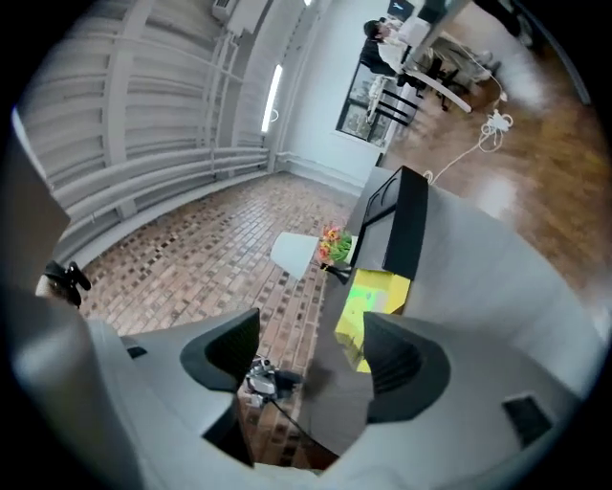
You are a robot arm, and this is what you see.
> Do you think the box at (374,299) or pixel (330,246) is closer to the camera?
box at (374,299)
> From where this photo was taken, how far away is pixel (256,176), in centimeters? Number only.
259.4
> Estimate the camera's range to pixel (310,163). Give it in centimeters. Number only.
325.2
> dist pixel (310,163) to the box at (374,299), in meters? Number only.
3.623
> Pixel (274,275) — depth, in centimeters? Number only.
95.1
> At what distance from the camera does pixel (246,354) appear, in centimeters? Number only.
6.7
